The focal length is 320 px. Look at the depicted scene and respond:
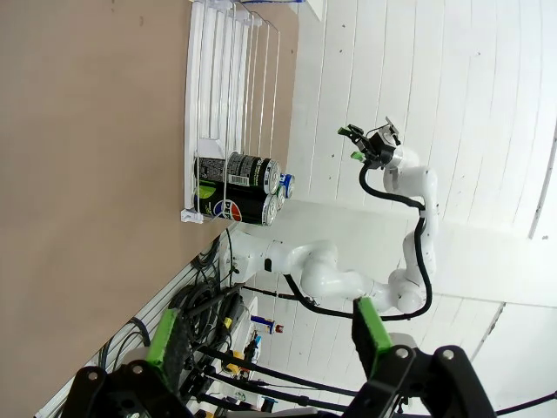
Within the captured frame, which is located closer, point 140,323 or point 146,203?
point 146,203

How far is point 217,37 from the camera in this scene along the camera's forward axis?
48.3cm

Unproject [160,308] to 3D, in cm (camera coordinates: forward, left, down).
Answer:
(75.7, 30.2, 25.1)

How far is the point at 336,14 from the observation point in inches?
68.34

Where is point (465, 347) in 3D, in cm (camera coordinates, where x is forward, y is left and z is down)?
(227.9, -169.0, 121.4)

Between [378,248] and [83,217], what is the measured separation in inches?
82.08

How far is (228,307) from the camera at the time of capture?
1227 millimetres

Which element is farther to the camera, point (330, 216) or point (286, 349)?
point (286, 349)

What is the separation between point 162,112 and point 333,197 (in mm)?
1805

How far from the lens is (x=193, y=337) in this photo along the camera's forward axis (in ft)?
2.866

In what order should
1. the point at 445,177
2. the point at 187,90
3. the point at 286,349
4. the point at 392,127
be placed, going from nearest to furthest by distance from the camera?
the point at 187,90
the point at 392,127
the point at 445,177
the point at 286,349

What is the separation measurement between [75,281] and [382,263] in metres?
2.141

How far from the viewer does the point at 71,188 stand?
28.2 centimetres

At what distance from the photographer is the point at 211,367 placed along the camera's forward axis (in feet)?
3.368

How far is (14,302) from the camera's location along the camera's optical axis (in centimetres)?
21.8

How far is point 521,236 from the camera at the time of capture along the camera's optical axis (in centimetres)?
184.9

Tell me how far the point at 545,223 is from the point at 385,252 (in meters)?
1.330

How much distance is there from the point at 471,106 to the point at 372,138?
140.2 cm

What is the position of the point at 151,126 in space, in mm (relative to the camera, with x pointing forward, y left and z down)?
(395, 169, -116)

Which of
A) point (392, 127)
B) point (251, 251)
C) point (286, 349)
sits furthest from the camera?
point (286, 349)

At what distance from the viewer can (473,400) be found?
0.250ft

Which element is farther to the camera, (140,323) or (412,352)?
(140,323)

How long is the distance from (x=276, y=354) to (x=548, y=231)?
2618mm
